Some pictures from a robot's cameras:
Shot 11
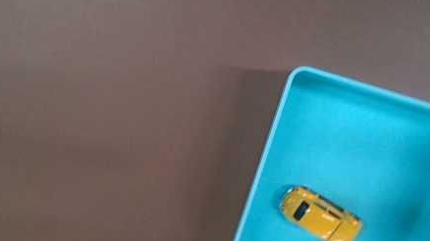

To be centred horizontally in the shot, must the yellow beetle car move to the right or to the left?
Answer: left
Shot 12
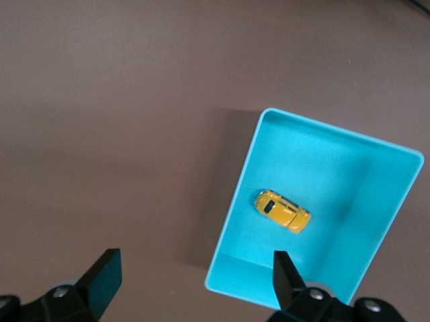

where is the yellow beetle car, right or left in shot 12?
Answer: right
